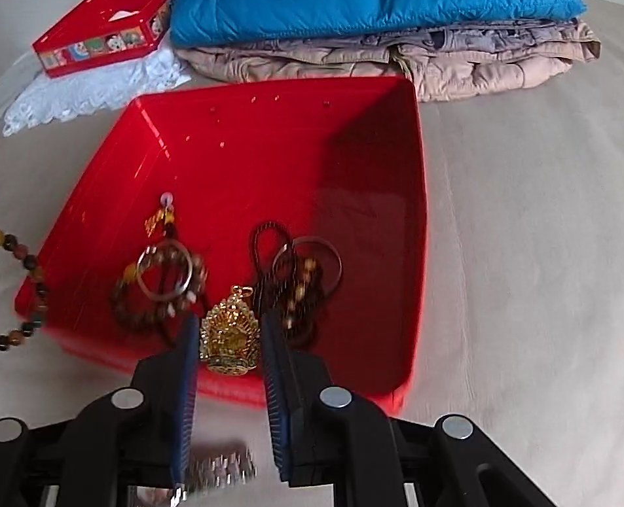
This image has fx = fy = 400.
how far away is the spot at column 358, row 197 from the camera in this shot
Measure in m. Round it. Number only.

0.31

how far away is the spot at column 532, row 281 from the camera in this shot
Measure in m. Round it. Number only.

0.25

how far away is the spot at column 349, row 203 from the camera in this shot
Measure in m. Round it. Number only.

0.31

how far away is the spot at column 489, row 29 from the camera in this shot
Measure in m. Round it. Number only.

0.34

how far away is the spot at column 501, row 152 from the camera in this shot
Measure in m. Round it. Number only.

0.31

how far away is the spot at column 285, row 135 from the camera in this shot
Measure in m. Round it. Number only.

0.35

